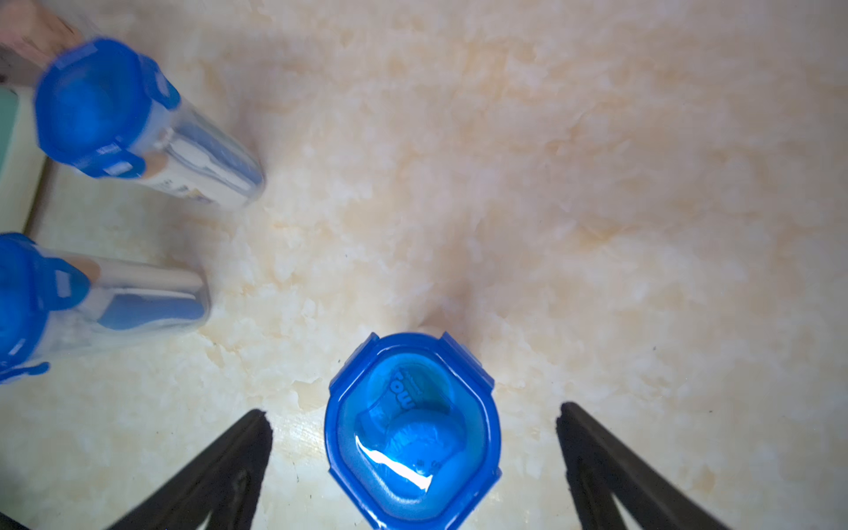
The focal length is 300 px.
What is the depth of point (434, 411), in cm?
14.4
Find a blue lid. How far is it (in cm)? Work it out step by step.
Pixel: (410, 422)
Endpoints: (324, 432), (499, 430)
Apparent size = √((499 − 324)² + (432 − 430)²) = 175 px
Actual size ≈ 8.6 cm
Depth = focal length × actual size ÷ apparent size = 300 × 8.6 ÷ 175 = 14.7 cm
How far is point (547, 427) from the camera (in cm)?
26.7
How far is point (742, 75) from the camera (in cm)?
29.0
